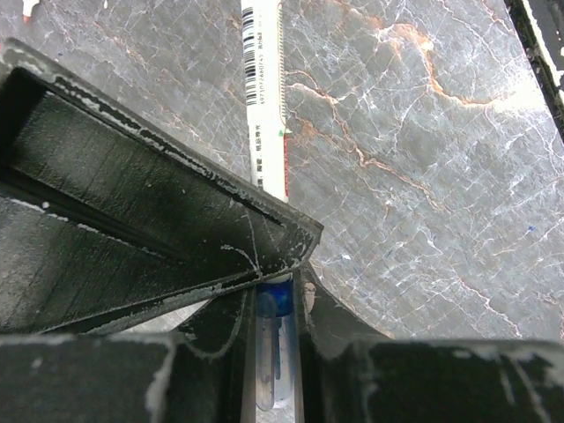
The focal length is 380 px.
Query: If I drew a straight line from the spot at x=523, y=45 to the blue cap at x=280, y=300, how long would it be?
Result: About 20.5cm
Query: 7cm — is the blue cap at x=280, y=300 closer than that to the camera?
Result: No
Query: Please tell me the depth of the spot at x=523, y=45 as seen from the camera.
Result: About 21.1cm
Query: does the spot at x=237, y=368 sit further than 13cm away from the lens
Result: No
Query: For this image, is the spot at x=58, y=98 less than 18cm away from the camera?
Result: Yes
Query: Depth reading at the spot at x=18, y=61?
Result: About 6.2cm
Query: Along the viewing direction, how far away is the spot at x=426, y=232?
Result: About 27.6cm
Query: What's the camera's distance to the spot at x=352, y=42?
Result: About 24.0cm
